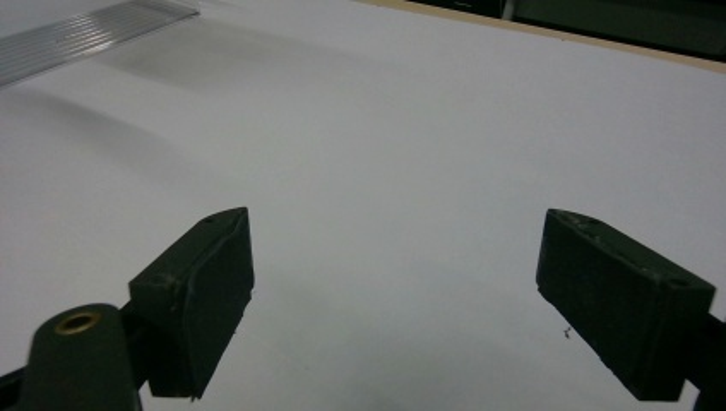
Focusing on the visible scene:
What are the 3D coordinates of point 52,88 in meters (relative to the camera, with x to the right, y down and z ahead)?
(-0.241, -0.091, 0.287)

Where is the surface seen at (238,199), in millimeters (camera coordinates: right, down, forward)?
(-68, -3, 206)

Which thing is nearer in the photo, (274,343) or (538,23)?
(274,343)

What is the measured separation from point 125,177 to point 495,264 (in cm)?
21.1

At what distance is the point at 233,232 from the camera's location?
3.31 inches

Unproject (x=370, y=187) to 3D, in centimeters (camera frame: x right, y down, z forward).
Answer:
(0.5, -1.0, 21.4)

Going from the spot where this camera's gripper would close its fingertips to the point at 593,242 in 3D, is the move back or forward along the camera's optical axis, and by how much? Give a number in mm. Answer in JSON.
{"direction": "back", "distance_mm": 34}

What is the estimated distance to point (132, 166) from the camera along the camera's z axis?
0.224 meters

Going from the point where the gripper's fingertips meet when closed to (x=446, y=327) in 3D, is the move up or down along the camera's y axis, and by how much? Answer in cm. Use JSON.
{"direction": "down", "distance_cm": 4.5}

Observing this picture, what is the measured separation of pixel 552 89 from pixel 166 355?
1.038 ft

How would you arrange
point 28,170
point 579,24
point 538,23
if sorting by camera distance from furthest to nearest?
1. point 538,23
2. point 579,24
3. point 28,170

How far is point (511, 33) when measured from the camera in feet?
1.216

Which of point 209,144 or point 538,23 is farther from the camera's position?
point 538,23

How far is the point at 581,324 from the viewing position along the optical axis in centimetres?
8.2

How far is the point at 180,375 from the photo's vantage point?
0.065m

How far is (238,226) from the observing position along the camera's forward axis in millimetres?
87

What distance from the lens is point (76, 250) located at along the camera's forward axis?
0.180m

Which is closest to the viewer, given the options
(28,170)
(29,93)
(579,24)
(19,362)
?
(19,362)

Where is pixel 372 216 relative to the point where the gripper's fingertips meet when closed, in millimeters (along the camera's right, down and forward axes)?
(-4, 0, 85)

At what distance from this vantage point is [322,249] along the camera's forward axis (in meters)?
0.182

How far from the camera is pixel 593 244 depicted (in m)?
0.078

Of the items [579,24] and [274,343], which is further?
[579,24]

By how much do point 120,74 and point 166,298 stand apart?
1.042ft

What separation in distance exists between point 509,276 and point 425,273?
39mm

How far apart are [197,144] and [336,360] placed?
168 millimetres

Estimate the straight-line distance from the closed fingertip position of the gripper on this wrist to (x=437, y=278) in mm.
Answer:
70

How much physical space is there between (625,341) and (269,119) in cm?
23.8
